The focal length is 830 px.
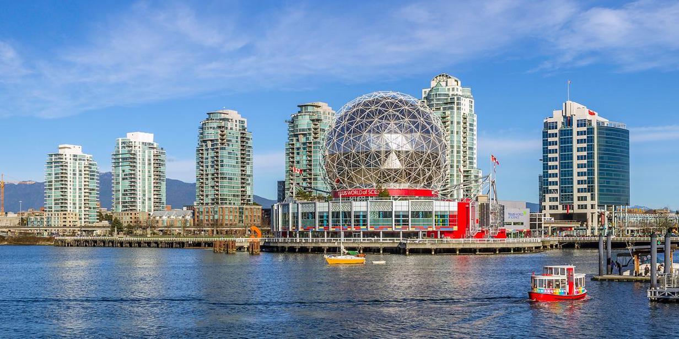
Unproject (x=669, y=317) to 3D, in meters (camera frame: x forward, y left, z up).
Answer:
(63.94, -25.55, -11.42)

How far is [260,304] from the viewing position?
242 feet

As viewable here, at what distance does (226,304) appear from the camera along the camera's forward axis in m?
74.0

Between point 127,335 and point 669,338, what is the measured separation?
3764cm

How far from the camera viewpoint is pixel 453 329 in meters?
60.2

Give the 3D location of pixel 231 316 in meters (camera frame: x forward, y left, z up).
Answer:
(67.25, 8.81, -11.92)

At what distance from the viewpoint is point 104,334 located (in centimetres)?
5966

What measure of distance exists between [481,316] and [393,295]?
1454cm

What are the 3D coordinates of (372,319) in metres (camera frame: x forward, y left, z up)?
(64.50, -2.56, -11.74)

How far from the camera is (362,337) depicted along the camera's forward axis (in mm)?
57625

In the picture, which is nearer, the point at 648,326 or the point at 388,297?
the point at 648,326

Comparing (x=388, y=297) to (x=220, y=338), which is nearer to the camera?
(x=220, y=338)

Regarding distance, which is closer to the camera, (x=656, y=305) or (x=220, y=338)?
(x=220, y=338)

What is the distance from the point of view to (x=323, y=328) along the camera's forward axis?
200 ft

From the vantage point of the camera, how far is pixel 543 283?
7488 centimetres

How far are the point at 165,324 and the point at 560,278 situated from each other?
35061mm

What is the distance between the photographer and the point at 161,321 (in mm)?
65250

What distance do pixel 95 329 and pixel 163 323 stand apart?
5207 millimetres

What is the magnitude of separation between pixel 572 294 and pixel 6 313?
162 ft

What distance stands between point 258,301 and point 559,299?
27193mm

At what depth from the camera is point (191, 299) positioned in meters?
78.1
